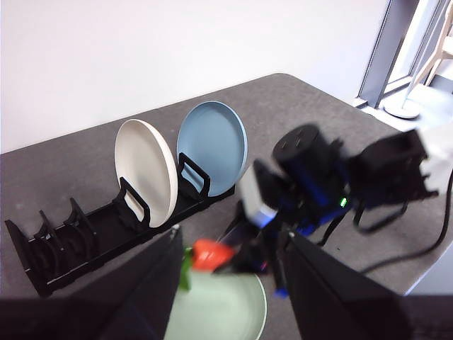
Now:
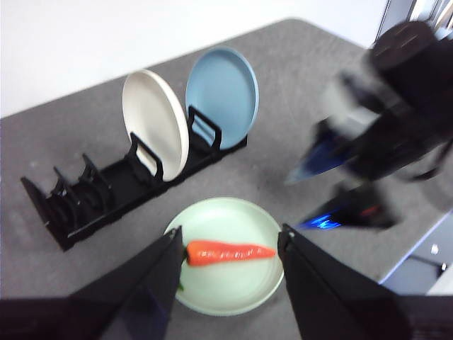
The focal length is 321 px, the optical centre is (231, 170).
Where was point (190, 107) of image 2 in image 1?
[181, 154]
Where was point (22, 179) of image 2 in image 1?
[6, 221]
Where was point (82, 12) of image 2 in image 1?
[82, 61]
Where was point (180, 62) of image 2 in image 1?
[173, 110]
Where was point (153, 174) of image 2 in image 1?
[140, 220]
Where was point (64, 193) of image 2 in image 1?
[47, 237]
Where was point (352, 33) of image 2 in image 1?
[336, 88]
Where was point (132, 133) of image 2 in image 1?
[121, 178]
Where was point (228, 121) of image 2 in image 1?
[217, 170]
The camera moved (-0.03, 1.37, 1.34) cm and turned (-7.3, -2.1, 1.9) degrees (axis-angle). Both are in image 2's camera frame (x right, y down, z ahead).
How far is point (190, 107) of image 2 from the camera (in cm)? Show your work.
Match in image 1: (181, 154)
Lens distortion: small
Without the rotation = (181, 154) rotated by (7.3, 2.1, -1.9) degrees = (191, 114)
Disparity in y = 114 - 107 = 7 px, too small to triangulate
Estimated depth ≈ 68.1 cm
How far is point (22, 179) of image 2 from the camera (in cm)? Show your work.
Match in image 1: (6, 221)
Lens distortion: small
Without the rotation = (6, 221) rotated by (7.3, 2.1, -1.9) degrees = (27, 186)
Disparity in y = 186 - 179 = 7 px, too small to triangulate
Estimated depth ≈ 53.6 cm
